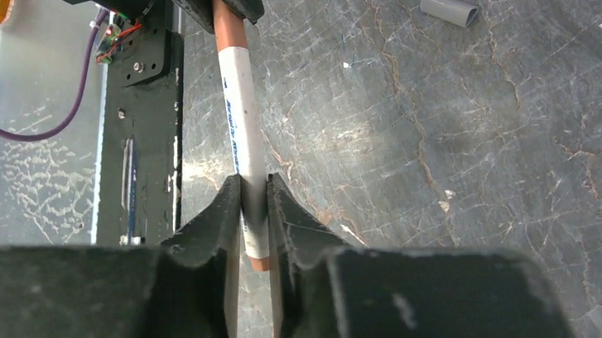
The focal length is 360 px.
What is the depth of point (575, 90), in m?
0.175
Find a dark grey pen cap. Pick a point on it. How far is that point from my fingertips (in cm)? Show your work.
Where the fingertips would meet: at (255, 181), depth ~ 15.0 cm
Dark grey pen cap: at (442, 7), depth ~ 21.0 cm
Ahead = object depth - fingertip depth = 21.0 - 15.0 = 6.0 cm
Right of the fingertips ~ 11.0 cm
Down from the fingertips ~ -9.6 cm
Straight-line distance = sqrt(ahead**2 + right**2 + down**2) = sqrt(6.0**2 + 11.0**2 + (-9.6)**2) = 15.8 cm
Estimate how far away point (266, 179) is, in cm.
14.3
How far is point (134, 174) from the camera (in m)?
0.357
